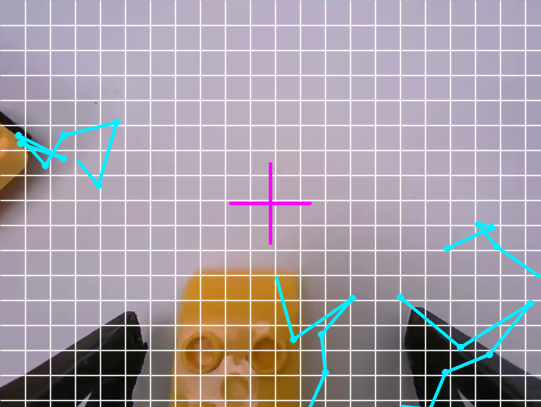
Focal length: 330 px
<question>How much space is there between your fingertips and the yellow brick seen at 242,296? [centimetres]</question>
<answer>1.6 cm.</answer>
